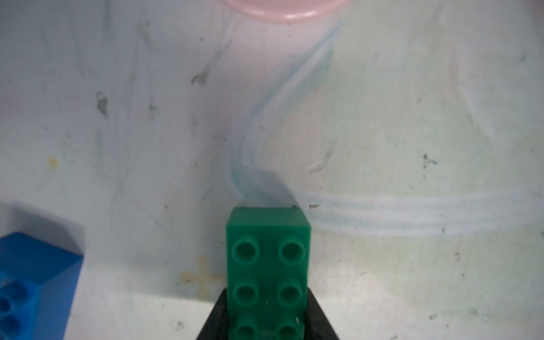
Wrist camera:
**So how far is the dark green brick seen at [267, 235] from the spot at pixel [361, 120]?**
Approximately 6.1 centimeters.

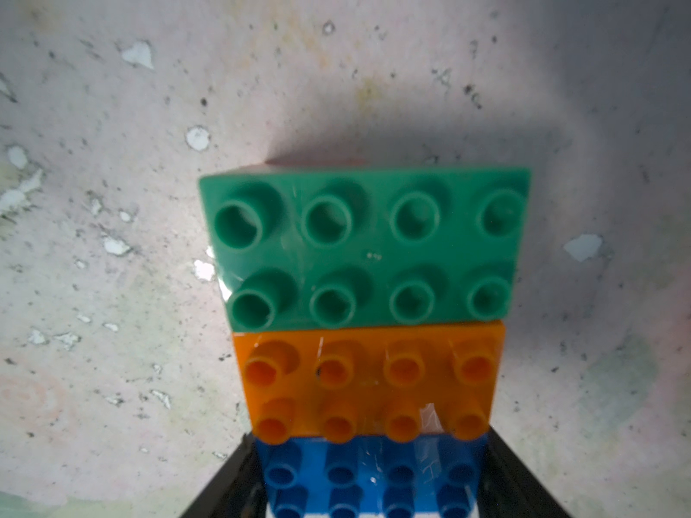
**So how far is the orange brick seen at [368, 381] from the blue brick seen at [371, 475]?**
Approximately 3.2 centimeters.

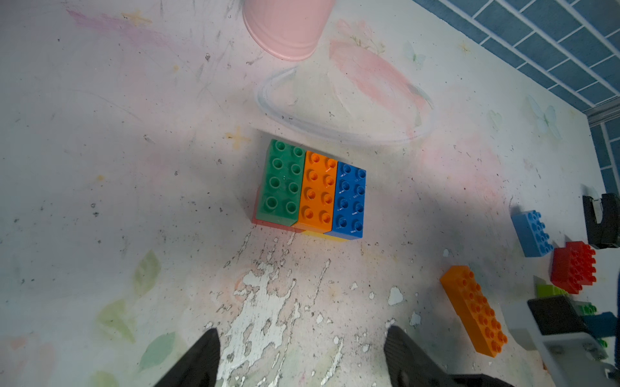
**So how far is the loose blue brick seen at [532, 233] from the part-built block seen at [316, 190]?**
Approximately 36.4 centimeters.

